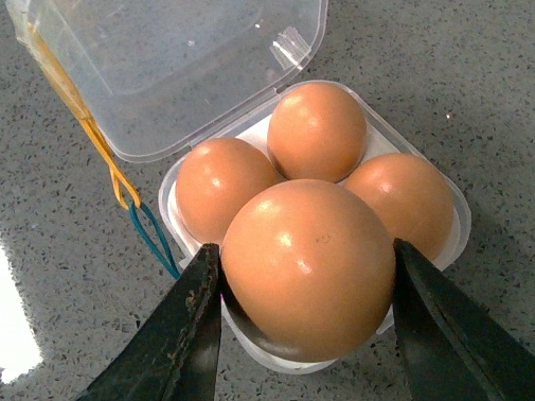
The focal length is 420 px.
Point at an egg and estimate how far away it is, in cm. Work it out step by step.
Location: (308, 253)
Opposite edges: (308, 179), (308, 362)
Span in the image = 362 - 179 = 183 px
Physical span ~ 3.9 cm
Depth = focal length * physical span / span in the image = 420 * 3.9 / 183 = 9.0 cm
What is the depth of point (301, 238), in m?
0.085
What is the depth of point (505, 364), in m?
0.063
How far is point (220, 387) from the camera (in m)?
0.172
